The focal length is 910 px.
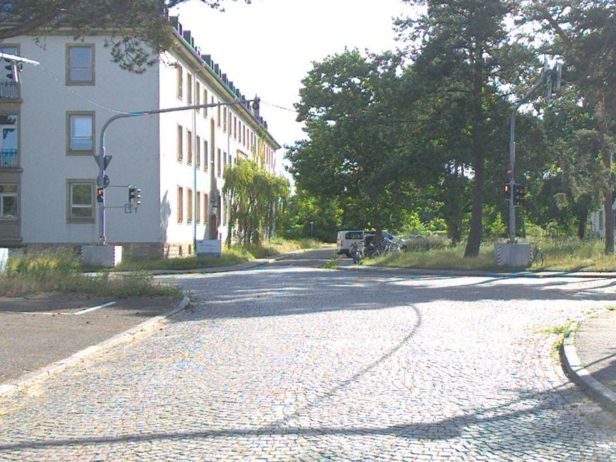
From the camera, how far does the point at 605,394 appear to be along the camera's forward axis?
8.65 m

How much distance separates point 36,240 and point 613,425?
46050mm

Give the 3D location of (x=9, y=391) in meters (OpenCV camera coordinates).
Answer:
(-3.13, 1.62, 10.01)

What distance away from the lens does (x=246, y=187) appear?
225ft

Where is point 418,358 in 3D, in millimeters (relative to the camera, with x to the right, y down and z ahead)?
(1378, 1527, 11403)

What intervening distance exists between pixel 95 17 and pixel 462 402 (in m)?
13.7

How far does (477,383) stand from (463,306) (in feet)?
33.3

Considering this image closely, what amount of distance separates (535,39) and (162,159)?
21477 millimetres

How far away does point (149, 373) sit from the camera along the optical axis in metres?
10.6

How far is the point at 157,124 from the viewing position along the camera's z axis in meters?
50.0

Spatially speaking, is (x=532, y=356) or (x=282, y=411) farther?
(x=532, y=356)

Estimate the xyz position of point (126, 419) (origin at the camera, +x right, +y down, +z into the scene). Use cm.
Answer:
(-154, 153, 800)

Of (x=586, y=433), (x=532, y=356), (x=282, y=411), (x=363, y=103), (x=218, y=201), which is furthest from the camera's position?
(x=218, y=201)

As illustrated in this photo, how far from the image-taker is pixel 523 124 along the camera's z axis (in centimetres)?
4024

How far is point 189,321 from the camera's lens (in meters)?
17.3

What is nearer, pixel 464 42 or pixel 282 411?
pixel 282 411

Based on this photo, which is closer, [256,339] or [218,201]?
[256,339]

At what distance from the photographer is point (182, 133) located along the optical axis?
55.8 metres

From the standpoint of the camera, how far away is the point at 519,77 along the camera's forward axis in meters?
43.0

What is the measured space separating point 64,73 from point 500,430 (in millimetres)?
46459

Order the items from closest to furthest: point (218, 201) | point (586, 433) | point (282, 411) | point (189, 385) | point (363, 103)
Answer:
point (586, 433) → point (282, 411) → point (189, 385) → point (363, 103) → point (218, 201)

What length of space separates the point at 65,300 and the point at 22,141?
31612 millimetres

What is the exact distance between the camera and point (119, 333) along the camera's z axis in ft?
50.1
